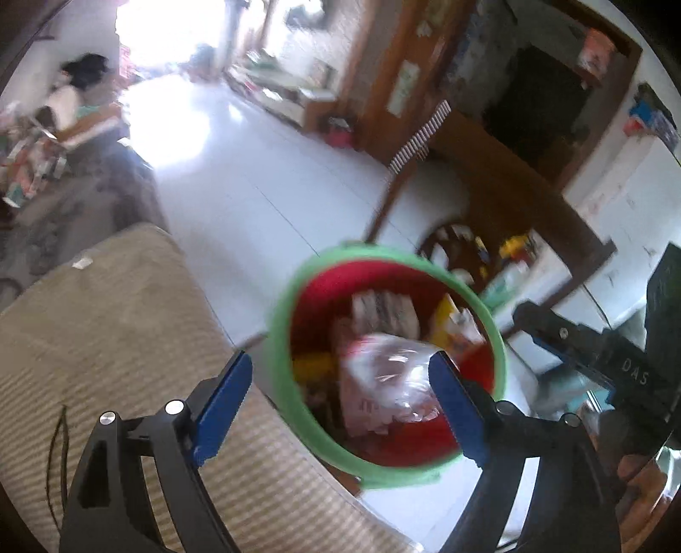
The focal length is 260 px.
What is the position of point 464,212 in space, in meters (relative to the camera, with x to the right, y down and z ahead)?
(0.224, -0.135, 0.421)

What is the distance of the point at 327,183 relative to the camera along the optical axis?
172.5 cm

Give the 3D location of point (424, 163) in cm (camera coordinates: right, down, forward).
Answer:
(85.2, -124.7, 234.7)

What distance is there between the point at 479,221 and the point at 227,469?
1.636ft

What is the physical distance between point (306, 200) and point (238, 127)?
4.292 ft

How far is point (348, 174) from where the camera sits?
185.9cm

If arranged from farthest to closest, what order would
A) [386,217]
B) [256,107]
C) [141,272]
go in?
[256,107] → [386,217] → [141,272]

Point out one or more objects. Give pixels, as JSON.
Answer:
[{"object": "striped cloth", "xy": [107, 340]}, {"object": "clear plastic bottle", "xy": [383, 383]}]

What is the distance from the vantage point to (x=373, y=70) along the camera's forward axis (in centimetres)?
158.6

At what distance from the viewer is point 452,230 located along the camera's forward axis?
0.45 meters

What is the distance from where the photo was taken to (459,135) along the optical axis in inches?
14.05

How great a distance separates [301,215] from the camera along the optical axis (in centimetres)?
146.2

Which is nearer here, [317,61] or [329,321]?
[329,321]

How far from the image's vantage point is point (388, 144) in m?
1.95

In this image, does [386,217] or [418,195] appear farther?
[418,195]

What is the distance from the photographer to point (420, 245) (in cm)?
49.9

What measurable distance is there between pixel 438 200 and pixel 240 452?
86.80 inches

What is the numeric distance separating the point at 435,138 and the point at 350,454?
0.46 m
